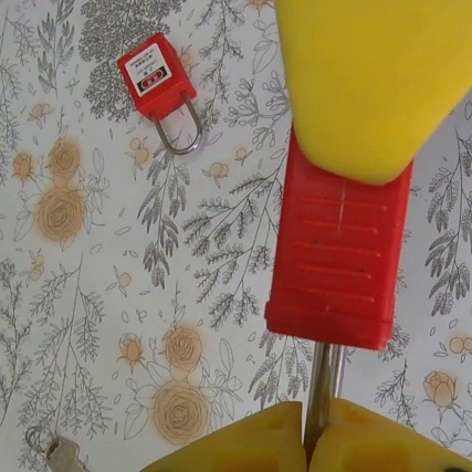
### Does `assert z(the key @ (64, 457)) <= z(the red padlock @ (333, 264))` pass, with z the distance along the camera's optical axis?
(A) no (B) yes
(A) no

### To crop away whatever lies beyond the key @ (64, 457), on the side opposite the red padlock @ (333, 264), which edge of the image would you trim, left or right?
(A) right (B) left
(B) left

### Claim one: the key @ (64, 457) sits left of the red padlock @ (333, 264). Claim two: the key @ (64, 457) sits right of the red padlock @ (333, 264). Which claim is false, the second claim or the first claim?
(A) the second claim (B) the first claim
(A) the second claim

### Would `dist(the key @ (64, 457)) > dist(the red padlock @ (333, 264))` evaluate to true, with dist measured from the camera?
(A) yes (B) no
(A) yes

